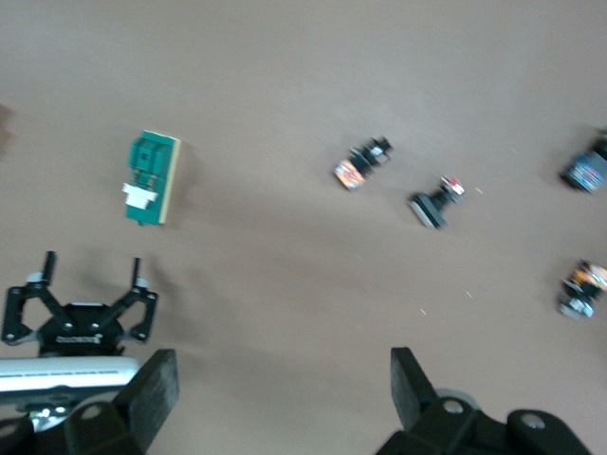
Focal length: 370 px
The distance separating the narrow green rectangular load switch from the fingertips is 377 mm.
